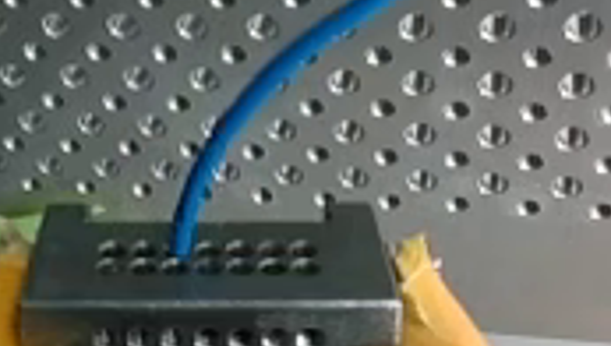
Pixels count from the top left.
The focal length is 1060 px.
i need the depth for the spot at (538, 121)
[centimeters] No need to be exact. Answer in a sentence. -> Seen from the camera, the spot at (538, 121) lies at a depth of 30 cm.
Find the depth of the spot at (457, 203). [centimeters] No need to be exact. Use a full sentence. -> The distance from the camera to the spot at (457, 203) comes out to 34 cm.
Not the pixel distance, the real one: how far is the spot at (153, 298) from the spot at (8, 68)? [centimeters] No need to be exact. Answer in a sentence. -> A straight line from the spot at (153, 298) to the spot at (8, 68) would be 22 cm long.
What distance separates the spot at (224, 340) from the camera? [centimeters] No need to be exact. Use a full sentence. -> The distance from the camera to the spot at (224, 340) comes out to 12 cm.
